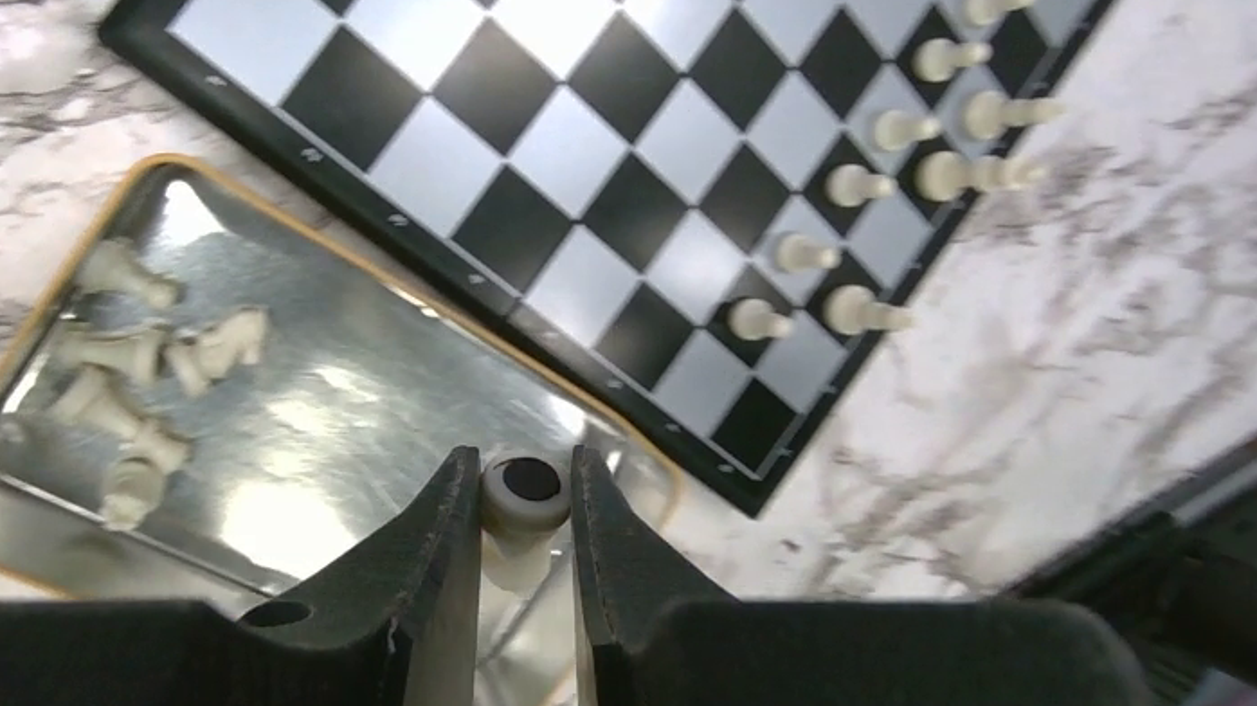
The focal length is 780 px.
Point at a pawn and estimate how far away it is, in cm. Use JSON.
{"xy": [858, 184], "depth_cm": 29.5}
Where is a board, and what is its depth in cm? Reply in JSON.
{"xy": [571, 98], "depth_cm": 25.5}
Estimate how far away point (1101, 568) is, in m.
0.436
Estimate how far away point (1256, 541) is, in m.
0.483
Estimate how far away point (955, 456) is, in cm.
38.1
